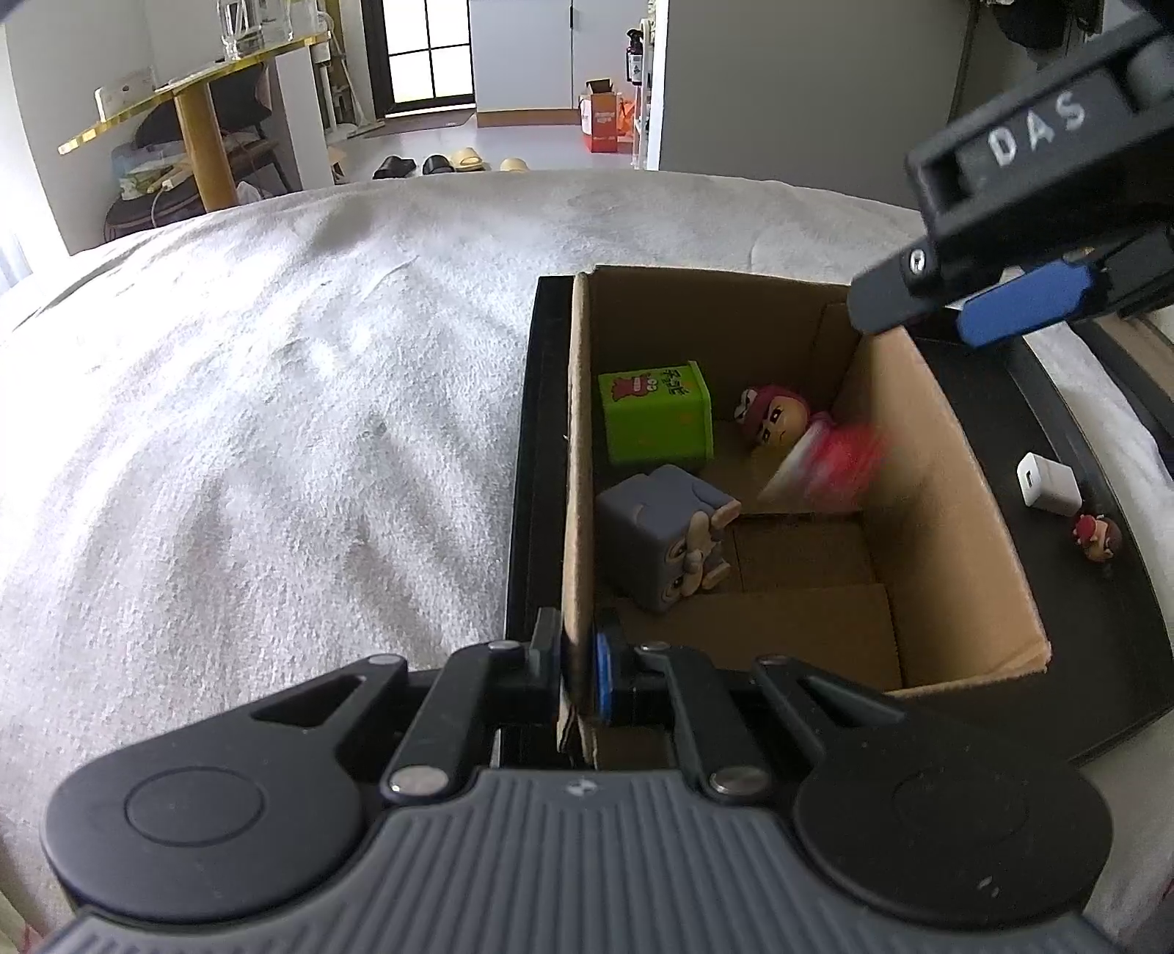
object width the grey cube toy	5.6 centimeters
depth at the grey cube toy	18.9 centimeters
